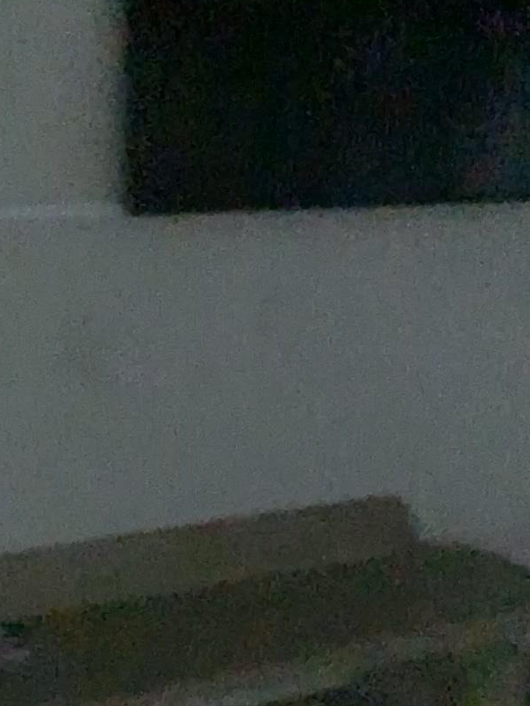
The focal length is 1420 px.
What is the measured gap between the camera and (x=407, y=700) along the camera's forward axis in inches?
144

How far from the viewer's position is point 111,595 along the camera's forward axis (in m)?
3.36

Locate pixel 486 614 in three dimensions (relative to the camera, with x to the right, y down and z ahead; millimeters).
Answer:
(533, 633, 3467)

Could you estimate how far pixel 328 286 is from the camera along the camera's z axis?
3628 millimetres

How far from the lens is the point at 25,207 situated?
316 centimetres

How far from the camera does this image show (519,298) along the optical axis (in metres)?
3.96

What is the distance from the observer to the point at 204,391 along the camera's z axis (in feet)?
11.5

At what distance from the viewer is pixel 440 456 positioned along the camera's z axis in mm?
3915

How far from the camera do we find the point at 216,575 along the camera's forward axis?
3.49m

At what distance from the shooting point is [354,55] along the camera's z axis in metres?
3.47
